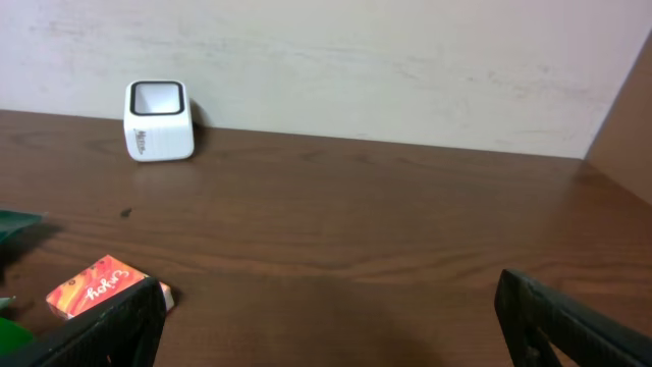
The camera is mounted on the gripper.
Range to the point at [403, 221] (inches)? 16.3
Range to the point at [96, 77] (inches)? 22.2
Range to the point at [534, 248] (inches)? 15.5
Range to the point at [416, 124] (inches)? 24.1
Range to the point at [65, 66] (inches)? 21.8
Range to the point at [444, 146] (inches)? 25.0
